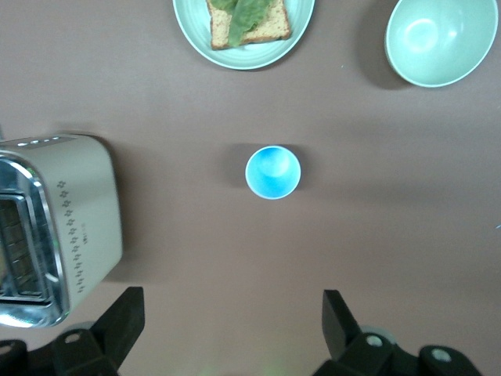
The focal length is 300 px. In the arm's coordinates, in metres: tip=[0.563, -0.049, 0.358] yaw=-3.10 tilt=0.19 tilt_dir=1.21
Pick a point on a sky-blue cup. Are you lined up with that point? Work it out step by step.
Sky-blue cup: pixel (274, 168)
Where the gripper would land: (262, 173)
Gap right in the picture ≈ 0.019 m
Gap up in the picture ≈ 0.008 m
Picture right, in the arm's axes = (cos(yaw), sin(yaw)) = (cos(-3.10), sin(-3.10)) = (-0.999, -0.042)
Picture up, in the arm's axes = (-sin(yaw), cos(yaw)) = (0.042, -0.999)
Move = gap right × picture right + gap up × picture up = 0.019 × (-0.999, -0.042) + 0.008 × (0.042, -0.999) = (-0.019, -0.009) m
Target = tip + move = (0.563, -0.049) + (-0.019, -0.009) = (0.544, -0.058) m
Length of the move = √((-0.019)² + (-0.009)²) = 0.021 m
Lined up (within 0.02 m)? 0.021 ≥ 0.02, so no
